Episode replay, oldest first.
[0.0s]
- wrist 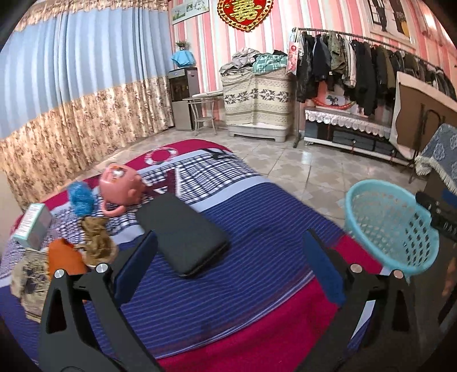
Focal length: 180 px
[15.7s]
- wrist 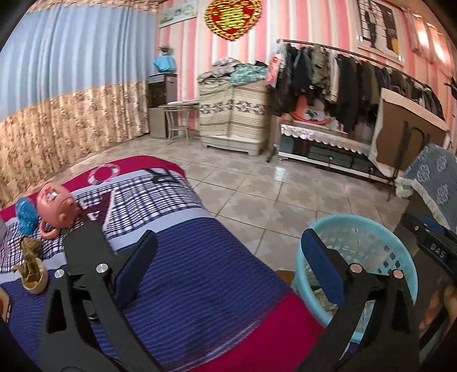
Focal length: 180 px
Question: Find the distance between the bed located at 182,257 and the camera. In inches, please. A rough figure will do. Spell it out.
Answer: eight inches

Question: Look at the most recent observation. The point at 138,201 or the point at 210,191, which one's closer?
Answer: the point at 138,201

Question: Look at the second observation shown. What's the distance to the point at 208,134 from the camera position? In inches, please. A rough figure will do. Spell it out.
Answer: eighty inches

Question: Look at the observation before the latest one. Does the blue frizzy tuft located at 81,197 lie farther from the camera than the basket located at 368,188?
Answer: no

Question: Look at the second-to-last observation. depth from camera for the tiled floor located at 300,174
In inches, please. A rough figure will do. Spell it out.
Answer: fifty-one inches

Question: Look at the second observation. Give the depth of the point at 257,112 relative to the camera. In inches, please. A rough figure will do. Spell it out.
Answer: sixty-seven inches

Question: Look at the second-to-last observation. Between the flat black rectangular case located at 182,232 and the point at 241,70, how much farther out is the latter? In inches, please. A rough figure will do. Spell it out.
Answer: fifty-six inches

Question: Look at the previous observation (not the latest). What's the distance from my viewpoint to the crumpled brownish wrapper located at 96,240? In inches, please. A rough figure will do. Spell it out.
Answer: seven inches

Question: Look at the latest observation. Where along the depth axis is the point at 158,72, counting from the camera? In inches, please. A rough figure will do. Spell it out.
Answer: eighty-eight inches

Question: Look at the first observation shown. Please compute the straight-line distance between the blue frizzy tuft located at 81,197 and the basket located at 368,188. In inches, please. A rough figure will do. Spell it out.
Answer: twenty-four inches

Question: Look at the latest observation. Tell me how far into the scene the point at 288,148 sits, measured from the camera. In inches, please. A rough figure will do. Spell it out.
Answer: seventy-two inches

